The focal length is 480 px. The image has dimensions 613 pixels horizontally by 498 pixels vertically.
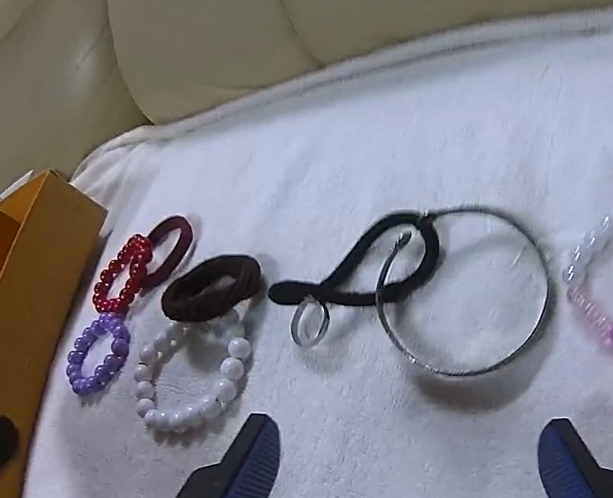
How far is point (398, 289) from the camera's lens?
175mm

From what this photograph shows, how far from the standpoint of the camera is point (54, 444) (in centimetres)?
25.7

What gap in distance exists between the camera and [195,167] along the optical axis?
33.8 centimetres

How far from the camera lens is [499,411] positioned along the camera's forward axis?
132 mm

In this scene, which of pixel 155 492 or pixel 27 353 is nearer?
pixel 155 492

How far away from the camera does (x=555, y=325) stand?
0.449 feet

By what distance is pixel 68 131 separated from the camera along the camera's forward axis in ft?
1.68

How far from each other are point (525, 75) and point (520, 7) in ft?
0.18

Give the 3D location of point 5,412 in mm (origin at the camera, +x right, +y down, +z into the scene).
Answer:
(-218, 103, 274)

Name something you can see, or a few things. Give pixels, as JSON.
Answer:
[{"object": "metal bangle", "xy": [464, 292]}, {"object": "black cord", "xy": [357, 254]}]

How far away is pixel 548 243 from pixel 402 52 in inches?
6.79

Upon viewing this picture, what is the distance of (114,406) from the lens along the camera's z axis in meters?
0.23

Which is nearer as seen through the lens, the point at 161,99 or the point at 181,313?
the point at 181,313

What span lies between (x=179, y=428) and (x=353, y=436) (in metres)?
0.08

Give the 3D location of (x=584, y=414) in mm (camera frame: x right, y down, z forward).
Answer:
(80, 48, 116)

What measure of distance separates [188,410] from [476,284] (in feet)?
0.42

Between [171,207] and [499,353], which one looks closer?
[499,353]

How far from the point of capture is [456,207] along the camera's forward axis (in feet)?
0.61
